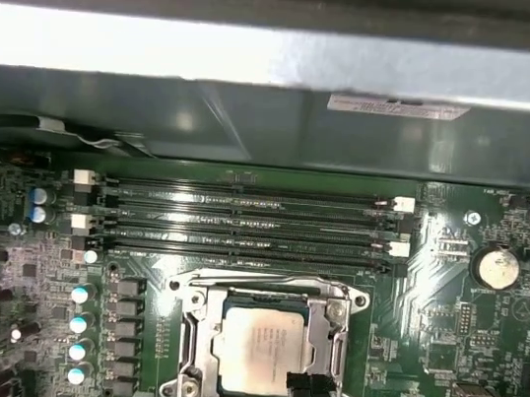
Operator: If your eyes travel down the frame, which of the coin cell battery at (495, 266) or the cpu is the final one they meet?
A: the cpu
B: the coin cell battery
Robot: A
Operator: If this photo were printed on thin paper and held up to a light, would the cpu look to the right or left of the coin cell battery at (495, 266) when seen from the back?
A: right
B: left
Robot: A
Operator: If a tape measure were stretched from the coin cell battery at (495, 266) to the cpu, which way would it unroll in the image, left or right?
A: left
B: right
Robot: A
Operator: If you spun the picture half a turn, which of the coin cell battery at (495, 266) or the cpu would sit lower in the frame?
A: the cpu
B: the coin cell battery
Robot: B
